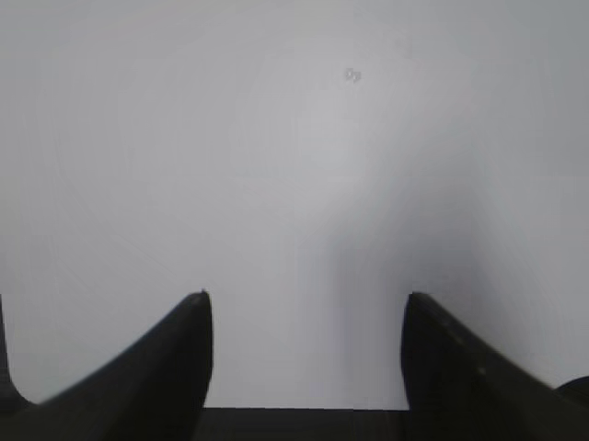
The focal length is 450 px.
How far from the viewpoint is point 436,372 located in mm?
94

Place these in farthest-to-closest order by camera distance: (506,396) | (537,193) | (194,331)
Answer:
(537,193)
(194,331)
(506,396)

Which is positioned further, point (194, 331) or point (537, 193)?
point (537, 193)

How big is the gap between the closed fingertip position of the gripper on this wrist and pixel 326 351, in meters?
0.16

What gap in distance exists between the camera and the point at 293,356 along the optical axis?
272 millimetres

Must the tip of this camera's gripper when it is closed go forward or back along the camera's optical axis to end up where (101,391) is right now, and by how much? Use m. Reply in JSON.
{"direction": "back", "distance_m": 0.047}

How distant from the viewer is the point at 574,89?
0.23 m

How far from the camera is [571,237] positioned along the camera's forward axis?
0.796ft

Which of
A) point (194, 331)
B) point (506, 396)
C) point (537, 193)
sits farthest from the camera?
point (537, 193)

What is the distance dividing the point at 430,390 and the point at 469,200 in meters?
0.17

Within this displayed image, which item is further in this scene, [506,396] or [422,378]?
[422,378]

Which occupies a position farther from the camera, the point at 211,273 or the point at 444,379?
the point at 211,273

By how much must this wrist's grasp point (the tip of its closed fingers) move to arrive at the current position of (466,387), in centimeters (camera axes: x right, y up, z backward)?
(2.7, 0.1, 4.1)

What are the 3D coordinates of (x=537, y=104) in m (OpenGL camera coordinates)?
(0.126, 0.054, -0.239)

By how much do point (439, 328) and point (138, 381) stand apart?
0.06 meters

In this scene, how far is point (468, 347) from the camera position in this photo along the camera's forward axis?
8.9cm

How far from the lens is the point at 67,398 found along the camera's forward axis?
2.81 inches

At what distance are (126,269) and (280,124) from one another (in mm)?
133

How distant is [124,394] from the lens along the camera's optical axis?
72 millimetres

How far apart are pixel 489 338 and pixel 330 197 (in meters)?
0.12

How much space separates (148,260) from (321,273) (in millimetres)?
109

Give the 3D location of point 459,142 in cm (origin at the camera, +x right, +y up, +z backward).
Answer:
(8.8, 3.5, -24.7)

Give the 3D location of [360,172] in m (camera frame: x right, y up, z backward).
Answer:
(0.036, 0.020, -0.257)

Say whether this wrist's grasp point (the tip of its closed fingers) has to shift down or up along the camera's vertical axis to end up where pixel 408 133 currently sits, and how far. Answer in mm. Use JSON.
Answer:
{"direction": "up", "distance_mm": 73}

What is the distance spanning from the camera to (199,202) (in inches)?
10.78

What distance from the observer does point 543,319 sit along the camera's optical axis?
0.25 meters
